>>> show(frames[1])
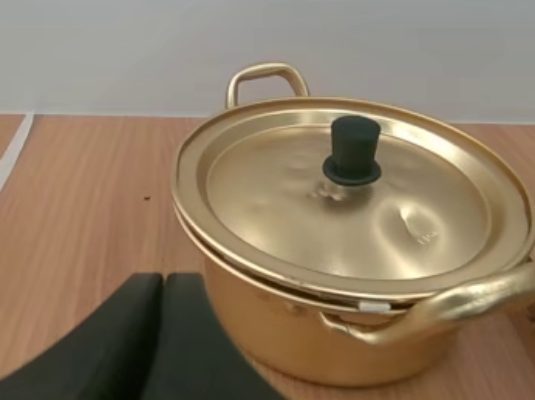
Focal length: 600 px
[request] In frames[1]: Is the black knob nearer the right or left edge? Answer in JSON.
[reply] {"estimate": "right"}
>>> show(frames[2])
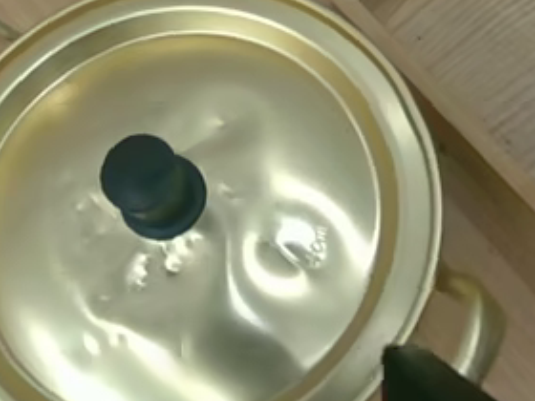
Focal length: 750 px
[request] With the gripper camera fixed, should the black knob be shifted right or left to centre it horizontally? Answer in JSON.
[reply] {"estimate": "right"}
